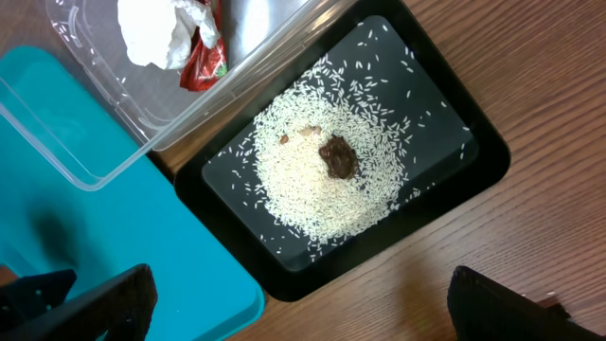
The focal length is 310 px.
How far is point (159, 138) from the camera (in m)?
0.230
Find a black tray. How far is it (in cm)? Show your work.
Location: (453, 173)
Endpoints: (221, 241), (452, 73)
Size in the image = √((452 − 221)² + (241 − 73)²) = 286 px
Actual size ≈ 27.6 cm
Depth = focal length × actual size ÷ size in the image = 310 × 27.6 ÷ 286 = 29.9 cm
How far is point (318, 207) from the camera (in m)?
0.334
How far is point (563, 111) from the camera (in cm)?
26.8
